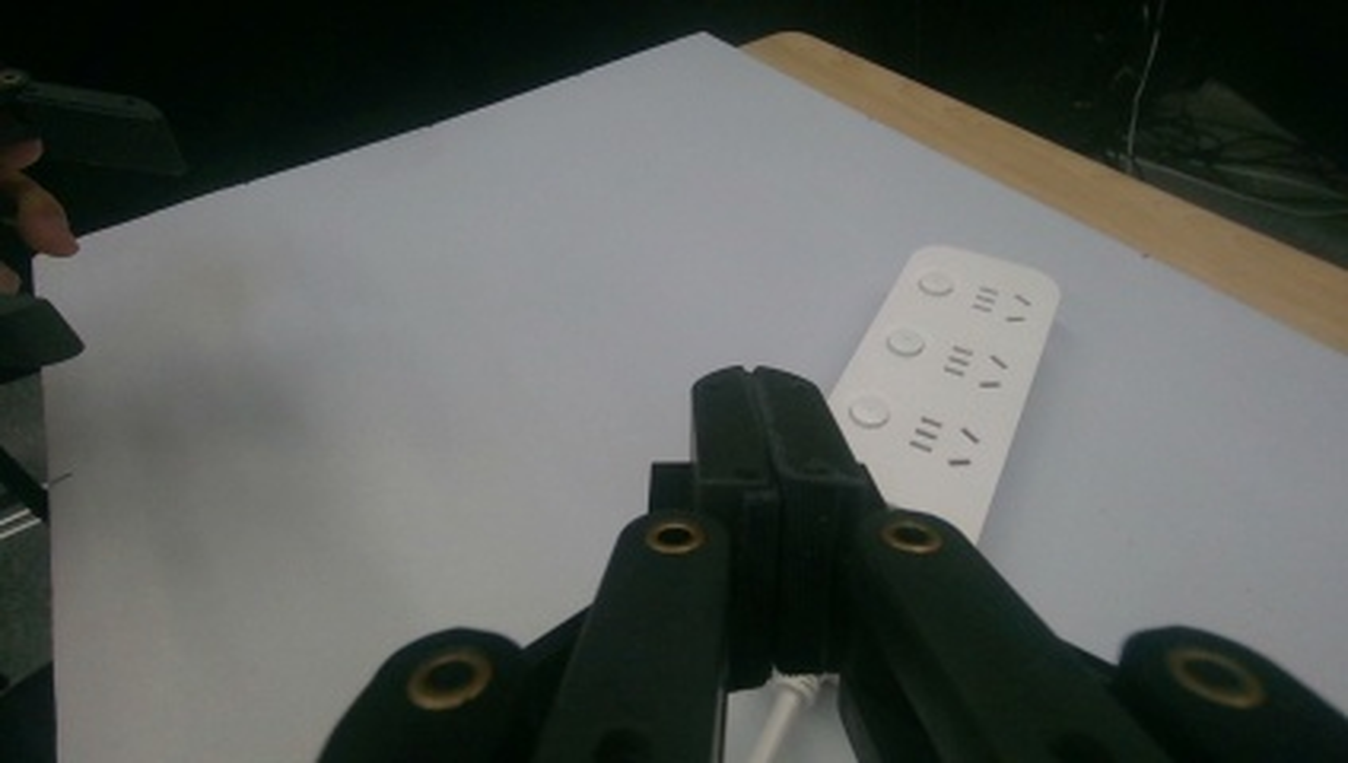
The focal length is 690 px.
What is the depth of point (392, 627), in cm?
24.5
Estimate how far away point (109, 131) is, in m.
0.235
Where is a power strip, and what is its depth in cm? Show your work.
Location: (929, 395)
Endpoints: (857, 355), (1020, 410)
Size in pixels = √((1020 - 857)² + (410 - 355)²) = 172 px
True size ≈ 6.3 cm
Depth = focal length × true size / size in pixels = 690 × 6.3 / 172 = 25.3 cm
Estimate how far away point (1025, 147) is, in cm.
43.2
